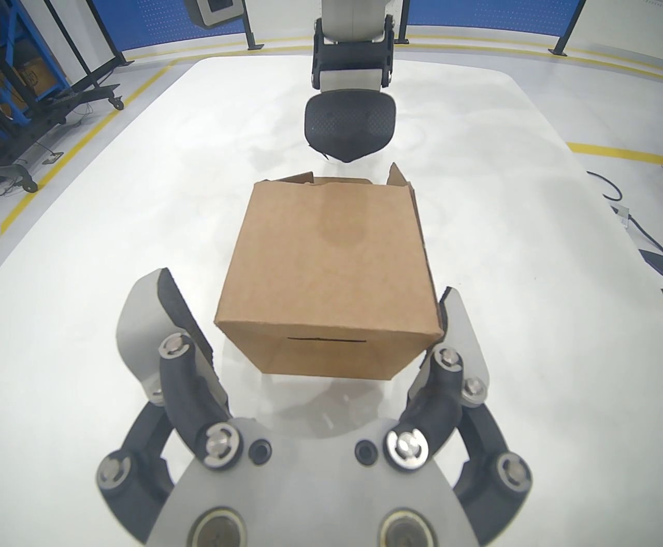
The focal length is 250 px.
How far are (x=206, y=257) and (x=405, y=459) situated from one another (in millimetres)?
198

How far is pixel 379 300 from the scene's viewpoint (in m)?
0.09

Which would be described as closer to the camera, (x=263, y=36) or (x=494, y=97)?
(x=494, y=97)

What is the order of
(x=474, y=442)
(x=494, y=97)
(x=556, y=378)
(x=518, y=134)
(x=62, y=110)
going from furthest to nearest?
1. (x=62, y=110)
2. (x=494, y=97)
3. (x=518, y=134)
4. (x=556, y=378)
5. (x=474, y=442)

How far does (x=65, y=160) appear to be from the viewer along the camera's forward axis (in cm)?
149.2

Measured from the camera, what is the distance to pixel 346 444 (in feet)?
0.19

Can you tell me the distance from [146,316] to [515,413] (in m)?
0.20

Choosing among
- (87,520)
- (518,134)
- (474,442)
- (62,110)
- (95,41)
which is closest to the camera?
(474,442)

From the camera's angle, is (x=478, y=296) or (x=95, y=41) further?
(x=95, y=41)

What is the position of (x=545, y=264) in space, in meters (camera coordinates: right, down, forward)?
(0.189, -0.011, 0.195)

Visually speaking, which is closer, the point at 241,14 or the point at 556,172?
the point at 241,14

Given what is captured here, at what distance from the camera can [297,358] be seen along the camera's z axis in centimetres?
11.8

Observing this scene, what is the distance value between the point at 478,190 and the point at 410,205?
184 mm

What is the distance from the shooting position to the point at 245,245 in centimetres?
10.0

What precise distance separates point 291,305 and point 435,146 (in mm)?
303

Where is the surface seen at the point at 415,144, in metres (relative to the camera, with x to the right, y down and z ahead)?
(0.119, -0.161, 0.292)

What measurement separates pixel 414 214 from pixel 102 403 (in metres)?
0.21

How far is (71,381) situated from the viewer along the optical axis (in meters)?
0.15

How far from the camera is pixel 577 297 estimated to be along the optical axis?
0.18 metres

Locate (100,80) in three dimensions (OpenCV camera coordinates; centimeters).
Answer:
(-220.8, -202.5, 229.2)

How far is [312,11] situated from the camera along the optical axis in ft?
6.68

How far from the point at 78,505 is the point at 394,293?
0.20 m

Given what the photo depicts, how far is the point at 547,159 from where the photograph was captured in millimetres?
275
